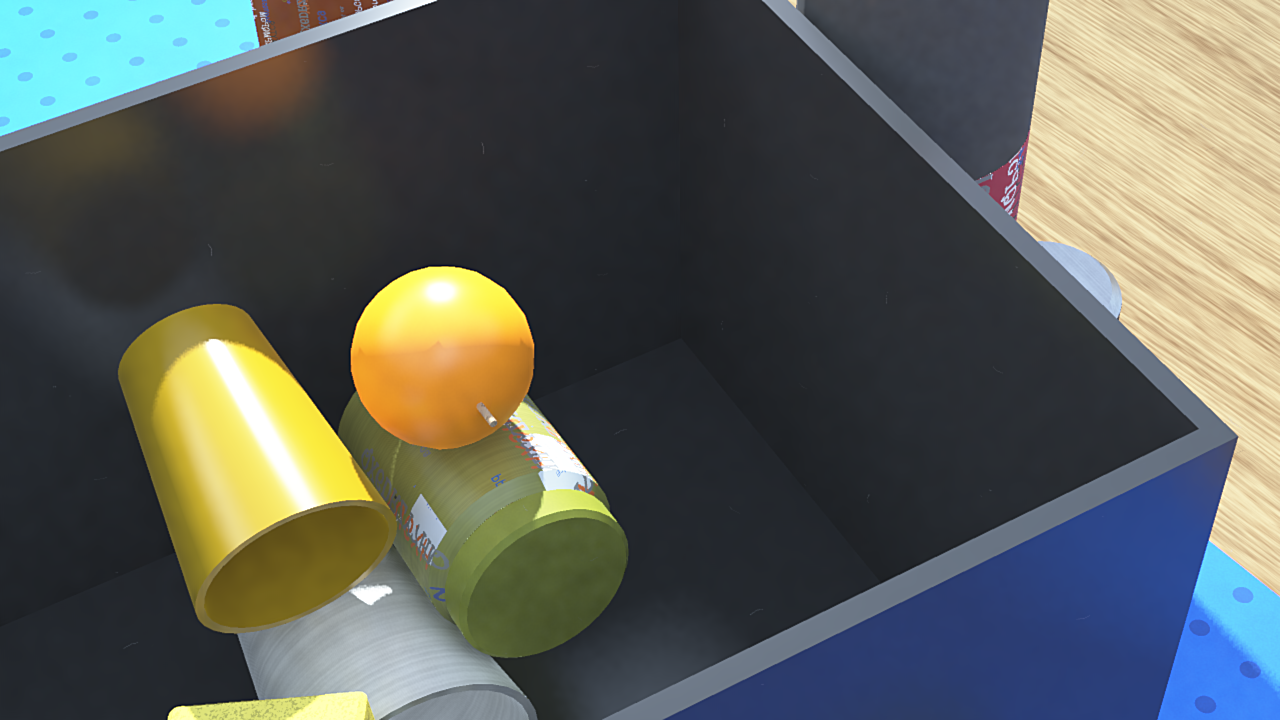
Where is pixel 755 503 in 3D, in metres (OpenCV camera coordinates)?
(0.047, 0.058, 0.832)

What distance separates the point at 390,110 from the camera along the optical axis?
729mm

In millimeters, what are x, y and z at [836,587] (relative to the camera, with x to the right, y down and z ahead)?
(76, 88, 802)

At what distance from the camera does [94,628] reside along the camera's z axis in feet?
2.611

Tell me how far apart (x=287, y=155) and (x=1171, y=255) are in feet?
5.194

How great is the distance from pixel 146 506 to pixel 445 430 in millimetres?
184

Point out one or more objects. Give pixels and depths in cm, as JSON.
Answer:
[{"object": "jar", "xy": [498, 529], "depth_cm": 67.3}]

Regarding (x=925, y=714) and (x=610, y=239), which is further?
(x=610, y=239)

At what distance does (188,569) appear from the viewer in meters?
0.656

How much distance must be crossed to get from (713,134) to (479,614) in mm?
214

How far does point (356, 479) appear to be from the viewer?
66.5 cm

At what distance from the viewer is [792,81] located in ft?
2.320

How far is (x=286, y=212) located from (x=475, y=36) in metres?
0.092

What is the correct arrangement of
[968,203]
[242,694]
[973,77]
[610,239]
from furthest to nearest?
[610,239], [242,694], [973,77], [968,203]

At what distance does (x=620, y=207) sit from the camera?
32.40 inches

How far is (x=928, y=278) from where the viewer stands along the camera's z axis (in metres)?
0.673

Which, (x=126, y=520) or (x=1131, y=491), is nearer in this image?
(x=1131, y=491)

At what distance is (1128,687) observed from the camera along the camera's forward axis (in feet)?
2.086
